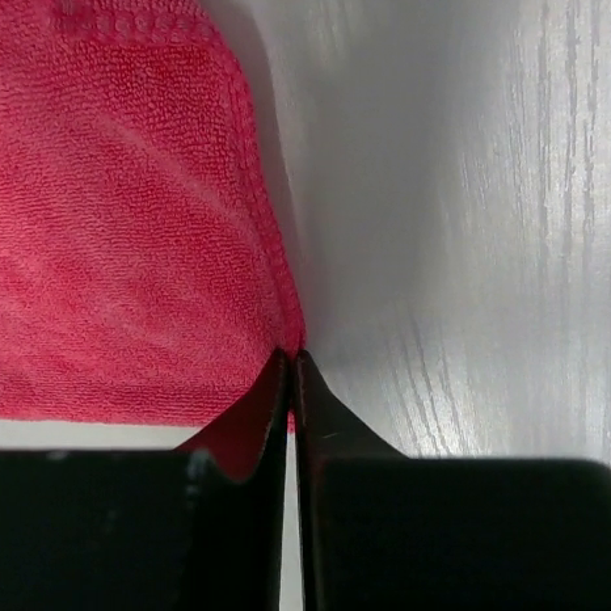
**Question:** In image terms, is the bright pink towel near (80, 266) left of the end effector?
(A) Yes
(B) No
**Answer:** A

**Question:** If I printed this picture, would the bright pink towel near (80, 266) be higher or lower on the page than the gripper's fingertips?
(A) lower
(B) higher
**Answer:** B

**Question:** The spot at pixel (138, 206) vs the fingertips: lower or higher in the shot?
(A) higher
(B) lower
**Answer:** A

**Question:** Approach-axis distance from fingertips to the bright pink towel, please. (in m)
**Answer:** 0.018 m.

